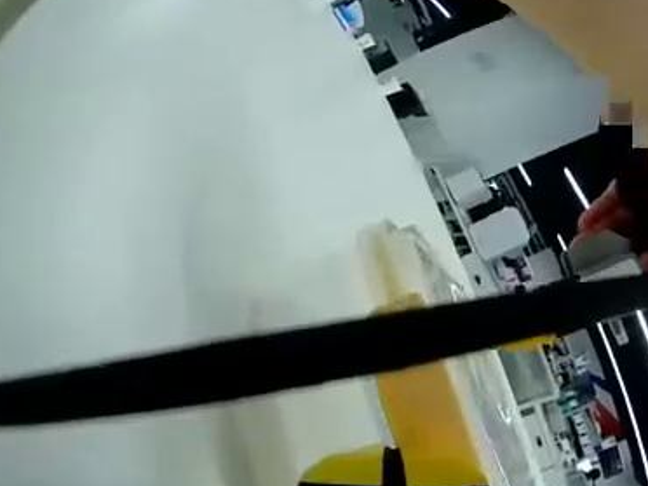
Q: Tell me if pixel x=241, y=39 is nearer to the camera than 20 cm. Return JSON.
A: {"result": false}
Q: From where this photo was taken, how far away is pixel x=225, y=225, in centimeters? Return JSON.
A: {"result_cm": 18.1}
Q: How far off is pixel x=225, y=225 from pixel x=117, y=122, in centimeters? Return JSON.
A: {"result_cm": 7.6}
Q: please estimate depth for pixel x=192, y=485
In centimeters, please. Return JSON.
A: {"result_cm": 9.3}
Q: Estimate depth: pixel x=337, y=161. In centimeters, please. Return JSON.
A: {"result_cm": 40.6}
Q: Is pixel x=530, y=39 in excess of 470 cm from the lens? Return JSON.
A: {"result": false}
